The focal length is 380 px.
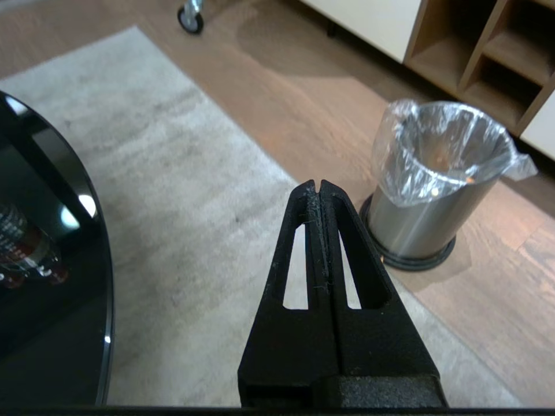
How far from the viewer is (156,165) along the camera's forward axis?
3.437 ft

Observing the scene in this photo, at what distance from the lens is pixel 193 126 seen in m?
1.136

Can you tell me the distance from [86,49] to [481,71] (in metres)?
1.307

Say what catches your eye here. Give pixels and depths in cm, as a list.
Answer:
- grey rug [192, 191]: 99.7 cm

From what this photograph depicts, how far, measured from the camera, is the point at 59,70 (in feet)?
4.257

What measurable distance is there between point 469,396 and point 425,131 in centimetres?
51.9

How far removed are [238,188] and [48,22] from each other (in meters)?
1.135

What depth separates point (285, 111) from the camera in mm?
1180

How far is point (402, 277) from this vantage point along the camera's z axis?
0.852m

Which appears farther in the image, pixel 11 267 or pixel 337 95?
pixel 337 95

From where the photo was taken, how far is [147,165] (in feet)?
3.437

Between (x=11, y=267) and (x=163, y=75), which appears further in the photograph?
(x=163, y=75)

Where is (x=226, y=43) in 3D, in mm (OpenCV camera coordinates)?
(-184, -603, 1390)

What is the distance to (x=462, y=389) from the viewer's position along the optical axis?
2.340 ft

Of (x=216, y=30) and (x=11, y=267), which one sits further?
(x=216, y=30)

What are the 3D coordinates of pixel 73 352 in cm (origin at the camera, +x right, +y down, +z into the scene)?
(-18.6, 13.2, 34.1)

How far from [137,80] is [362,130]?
2.488 feet

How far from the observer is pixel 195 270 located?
0.863 meters
